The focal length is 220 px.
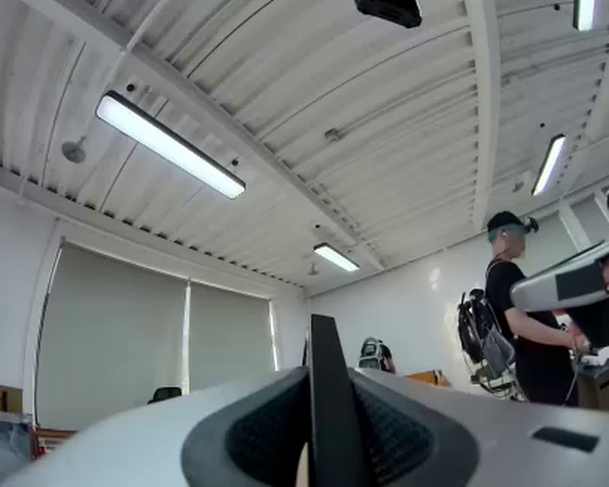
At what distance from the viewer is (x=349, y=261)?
3.332m

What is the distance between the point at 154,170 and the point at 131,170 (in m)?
0.228

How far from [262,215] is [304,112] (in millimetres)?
1400

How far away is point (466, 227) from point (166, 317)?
205.81 inches

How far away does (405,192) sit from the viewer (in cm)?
272.0

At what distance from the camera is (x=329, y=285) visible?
498.4 centimetres

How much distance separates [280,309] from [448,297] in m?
3.312

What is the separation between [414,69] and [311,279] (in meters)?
4.229

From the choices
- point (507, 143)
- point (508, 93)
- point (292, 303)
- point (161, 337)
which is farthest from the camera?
point (292, 303)

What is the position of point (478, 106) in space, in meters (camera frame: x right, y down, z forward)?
(1.613, -1.339, 1.604)

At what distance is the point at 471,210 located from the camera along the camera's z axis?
10.640 feet

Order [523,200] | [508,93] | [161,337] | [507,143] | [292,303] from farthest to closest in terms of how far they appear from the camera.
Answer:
1. [292,303]
2. [523,200]
3. [161,337]
4. [507,143]
5. [508,93]

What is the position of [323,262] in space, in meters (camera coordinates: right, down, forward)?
(0.371, 0.374, 4.309)

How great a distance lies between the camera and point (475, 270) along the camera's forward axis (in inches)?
137.58

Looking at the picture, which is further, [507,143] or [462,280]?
[462,280]

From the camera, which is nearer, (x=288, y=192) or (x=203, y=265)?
(x=288, y=192)

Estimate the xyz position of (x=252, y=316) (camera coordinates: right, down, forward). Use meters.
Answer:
(-0.976, 1.339, 4.001)

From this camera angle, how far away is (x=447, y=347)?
327.5cm

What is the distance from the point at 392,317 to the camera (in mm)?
4048

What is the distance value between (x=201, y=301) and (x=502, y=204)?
5.292m

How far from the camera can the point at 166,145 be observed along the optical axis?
4.477 feet

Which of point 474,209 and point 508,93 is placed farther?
point 474,209

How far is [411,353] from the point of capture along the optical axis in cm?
357.8
